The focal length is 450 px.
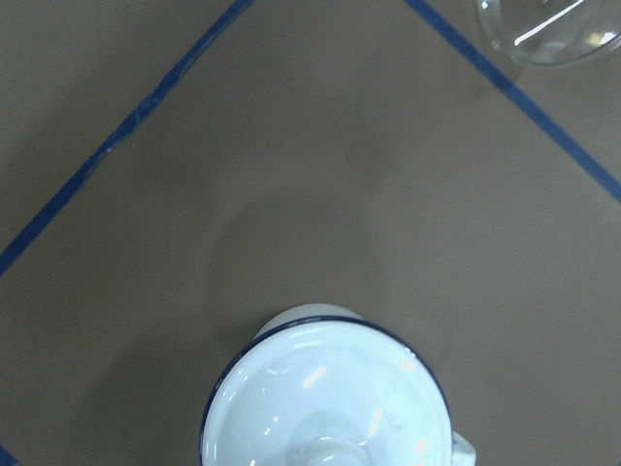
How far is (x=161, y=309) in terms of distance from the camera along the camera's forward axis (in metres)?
0.293

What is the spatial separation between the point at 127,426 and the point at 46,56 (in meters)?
0.246

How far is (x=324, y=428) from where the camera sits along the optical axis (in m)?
0.203

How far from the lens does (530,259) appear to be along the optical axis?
307mm

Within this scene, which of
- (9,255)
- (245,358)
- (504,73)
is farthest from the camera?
(504,73)

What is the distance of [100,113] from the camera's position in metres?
0.293

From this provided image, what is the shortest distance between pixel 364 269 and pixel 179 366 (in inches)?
5.36

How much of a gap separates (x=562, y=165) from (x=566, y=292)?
8.7 cm

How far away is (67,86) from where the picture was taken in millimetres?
292

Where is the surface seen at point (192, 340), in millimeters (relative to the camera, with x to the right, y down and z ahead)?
(-77, 69, 294)

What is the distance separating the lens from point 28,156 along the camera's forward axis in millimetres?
289

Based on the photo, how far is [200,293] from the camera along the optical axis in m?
0.295

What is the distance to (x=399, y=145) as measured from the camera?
0.995 ft

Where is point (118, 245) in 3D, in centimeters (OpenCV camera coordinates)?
(-12.4, 0.7, 29.2)

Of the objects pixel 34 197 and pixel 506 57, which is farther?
pixel 506 57

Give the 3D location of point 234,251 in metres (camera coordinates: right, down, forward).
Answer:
(-0.050, 0.011, 0.297)

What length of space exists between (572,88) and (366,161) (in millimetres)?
154

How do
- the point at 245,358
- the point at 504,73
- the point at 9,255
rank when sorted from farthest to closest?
the point at 504,73
the point at 9,255
the point at 245,358

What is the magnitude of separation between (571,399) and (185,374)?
0.259 m

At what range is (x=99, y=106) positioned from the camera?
29.3 cm

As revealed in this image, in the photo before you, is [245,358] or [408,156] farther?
[408,156]

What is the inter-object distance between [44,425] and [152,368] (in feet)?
0.250
